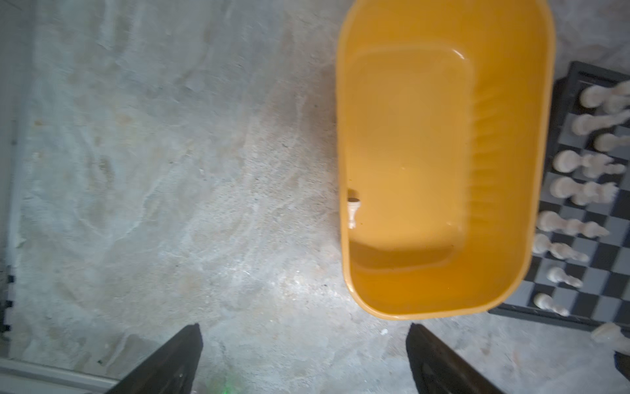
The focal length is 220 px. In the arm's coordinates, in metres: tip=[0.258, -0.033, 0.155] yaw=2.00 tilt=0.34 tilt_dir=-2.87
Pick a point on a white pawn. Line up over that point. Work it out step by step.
White pawn: at (543, 301)
Going straight down, the gripper lands at: (294, 239)
Gap right in the picture ≈ 0.275 m
Gap up in the picture ≈ -0.063 m
Picture right, in the arm's axes = (cos(yaw), sin(yaw)) = (cos(2.00), sin(2.00)) = (-0.416, 0.909)
Picture up, in the arm's axes = (-sin(yaw), cos(yaw)) = (-0.909, -0.416)
Move = gap right · picture right + gap up · picture up = 0.275 · (-0.416, 0.909) + (-0.063) · (-0.909, -0.416) = (-0.057, 0.276) m
New position = tip + move = (0.258, -0.033) + (-0.057, 0.276) = (0.201, 0.243) m
Length of the move = √((-0.057)² + 0.276²) = 0.282 m
Lined up to begin with (within 0.02 m)? 0.282 ≥ 0.02, so no
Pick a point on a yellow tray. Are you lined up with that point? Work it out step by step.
Yellow tray: at (445, 69)
Going straight down, the gripper lands at: (294, 239)
Gap right in the picture ≈ 0.153 m
Gap up in the picture ≈ 0.164 m
Picture right, in the arm's axes = (cos(yaw), sin(yaw)) = (cos(2.00), sin(2.00)) = (-0.416, 0.909)
Picture up, in the arm's axes = (-sin(yaw), cos(yaw)) = (-0.909, -0.416)
Move = gap right · picture right + gap up · picture up = 0.153 · (-0.416, 0.909) + 0.164 · (-0.909, -0.416) = (-0.213, 0.071) m
New position = tip + move = (0.258, -0.033) + (-0.213, 0.071) = (0.045, 0.038) m
Length of the move = √((-0.213)² + 0.071²) = 0.225 m
Lined up (within 0.02 m)? 0.225 ≥ 0.02, so no
